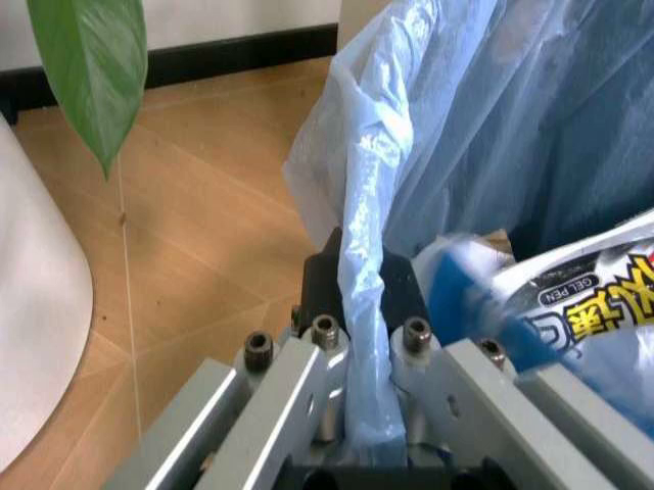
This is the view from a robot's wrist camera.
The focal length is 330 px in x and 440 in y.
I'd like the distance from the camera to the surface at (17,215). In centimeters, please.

33.6

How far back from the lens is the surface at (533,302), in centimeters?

15.1

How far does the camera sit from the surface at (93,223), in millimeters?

542

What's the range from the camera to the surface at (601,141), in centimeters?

17.2

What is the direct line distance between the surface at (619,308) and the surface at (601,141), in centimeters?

6.9

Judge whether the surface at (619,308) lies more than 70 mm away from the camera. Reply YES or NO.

YES.

